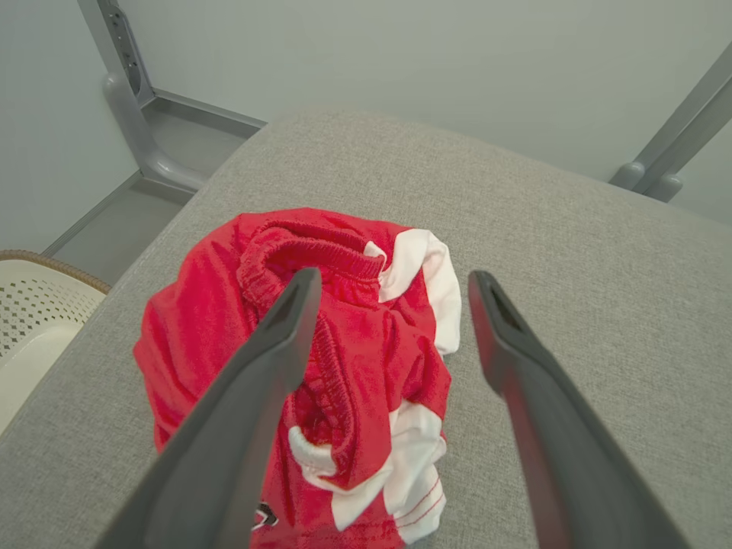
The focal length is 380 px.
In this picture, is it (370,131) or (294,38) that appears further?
(294,38)

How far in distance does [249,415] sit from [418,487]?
0.139 metres

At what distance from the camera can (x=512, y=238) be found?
288mm

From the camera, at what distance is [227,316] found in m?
0.181

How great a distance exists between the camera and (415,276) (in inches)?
9.59

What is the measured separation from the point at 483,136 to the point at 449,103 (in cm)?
8.7

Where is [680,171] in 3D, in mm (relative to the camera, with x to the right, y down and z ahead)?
(531, -174, 584)

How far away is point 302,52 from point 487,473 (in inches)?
27.62

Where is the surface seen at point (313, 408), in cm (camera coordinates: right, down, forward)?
(-2.2, 5.8, 16.3)

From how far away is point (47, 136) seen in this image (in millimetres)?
511

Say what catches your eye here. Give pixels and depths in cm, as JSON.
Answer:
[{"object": "garment", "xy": [359, 358], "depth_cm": 17.0}]

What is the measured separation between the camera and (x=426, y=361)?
0.183 m

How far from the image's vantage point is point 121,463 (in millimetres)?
194

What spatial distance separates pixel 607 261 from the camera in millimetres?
282

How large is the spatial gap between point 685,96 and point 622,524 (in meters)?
0.685

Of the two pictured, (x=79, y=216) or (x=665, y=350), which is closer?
(x=665, y=350)

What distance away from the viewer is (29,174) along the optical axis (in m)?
0.510

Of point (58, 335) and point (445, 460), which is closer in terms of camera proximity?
point (445, 460)
